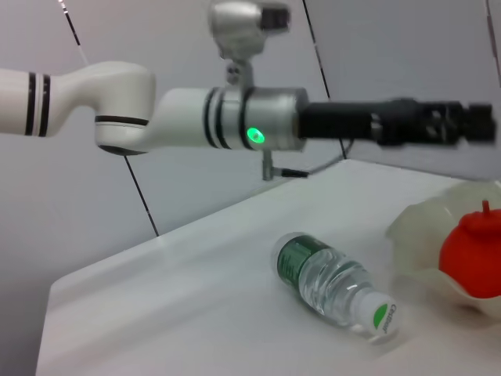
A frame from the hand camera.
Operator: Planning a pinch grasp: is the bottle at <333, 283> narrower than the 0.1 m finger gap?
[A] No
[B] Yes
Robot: B
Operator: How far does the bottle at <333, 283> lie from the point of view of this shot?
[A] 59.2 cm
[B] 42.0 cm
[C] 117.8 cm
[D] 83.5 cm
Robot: B
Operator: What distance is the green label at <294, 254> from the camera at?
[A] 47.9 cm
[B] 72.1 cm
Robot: A
